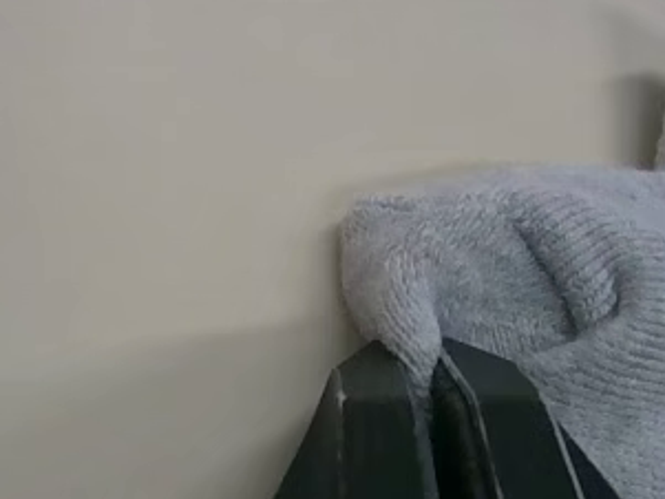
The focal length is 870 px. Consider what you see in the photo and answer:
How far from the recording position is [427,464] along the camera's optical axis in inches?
2.71

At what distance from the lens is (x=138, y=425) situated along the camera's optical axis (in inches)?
3.48

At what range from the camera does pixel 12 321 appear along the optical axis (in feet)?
0.292

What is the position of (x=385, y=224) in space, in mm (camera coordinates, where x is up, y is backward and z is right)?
(3, -102, 6)

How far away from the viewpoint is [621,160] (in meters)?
0.136

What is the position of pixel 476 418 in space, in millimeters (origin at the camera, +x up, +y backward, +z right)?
(-14, -73, 12)

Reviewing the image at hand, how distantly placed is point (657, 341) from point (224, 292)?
0.049 metres

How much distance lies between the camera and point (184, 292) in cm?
9.7

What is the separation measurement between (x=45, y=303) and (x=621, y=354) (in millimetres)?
63

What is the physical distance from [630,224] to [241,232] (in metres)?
0.046

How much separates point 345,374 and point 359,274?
0.060 ft

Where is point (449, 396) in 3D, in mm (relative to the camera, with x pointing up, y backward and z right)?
(-13, -79, 11)

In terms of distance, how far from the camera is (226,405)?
0.093 m

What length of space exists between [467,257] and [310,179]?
0.86 inches

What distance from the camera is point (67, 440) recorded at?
8.5cm

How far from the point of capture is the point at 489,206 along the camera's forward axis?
0.343ft

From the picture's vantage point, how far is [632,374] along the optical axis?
97 millimetres
